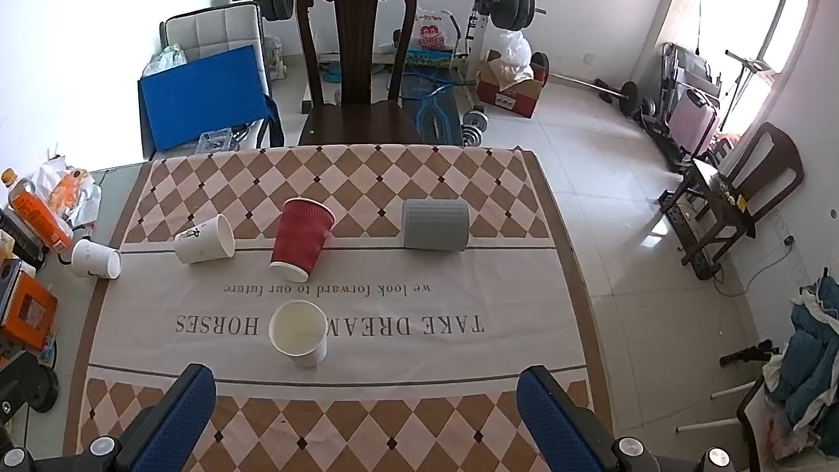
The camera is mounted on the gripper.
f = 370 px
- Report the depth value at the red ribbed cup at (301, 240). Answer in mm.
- Looks like 547 millimeters.
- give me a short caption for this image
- Gripper view of paper cups scattered on a diamond-patterned tablecloth in a home with exercise equipment.
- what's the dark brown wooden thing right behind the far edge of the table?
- It's a wooden chair.
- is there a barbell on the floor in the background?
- Yes, there is.
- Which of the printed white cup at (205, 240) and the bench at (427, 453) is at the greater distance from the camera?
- Looks like the printed white cup.
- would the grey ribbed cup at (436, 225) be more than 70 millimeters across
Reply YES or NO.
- YES
